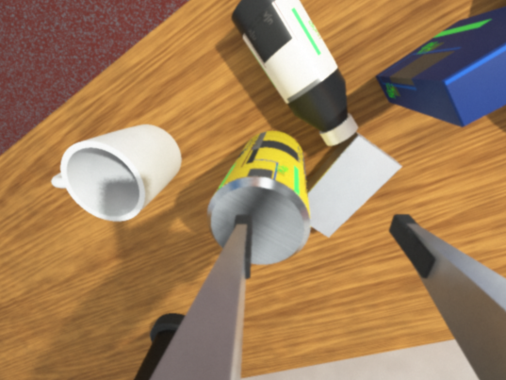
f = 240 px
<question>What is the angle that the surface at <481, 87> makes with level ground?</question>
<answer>~0 deg.</answer>
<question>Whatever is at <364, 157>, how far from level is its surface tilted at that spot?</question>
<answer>~0 deg.</answer>
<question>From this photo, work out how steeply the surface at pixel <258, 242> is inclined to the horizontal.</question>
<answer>~0 deg.</answer>
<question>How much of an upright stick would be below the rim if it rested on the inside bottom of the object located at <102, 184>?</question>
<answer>~75 mm.</answer>
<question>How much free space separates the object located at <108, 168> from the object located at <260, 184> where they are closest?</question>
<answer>~68 mm.</answer>
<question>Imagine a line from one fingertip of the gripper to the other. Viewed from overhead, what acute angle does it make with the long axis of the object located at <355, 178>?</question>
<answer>~57 deg.</answer>
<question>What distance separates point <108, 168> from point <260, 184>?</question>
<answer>~197 mm.</answer>
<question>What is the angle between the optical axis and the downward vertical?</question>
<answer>~29 deg.</answer>
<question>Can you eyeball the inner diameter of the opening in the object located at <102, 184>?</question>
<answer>~66 mm.</answer>
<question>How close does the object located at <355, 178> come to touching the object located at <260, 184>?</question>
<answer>~13 mm.</answer>
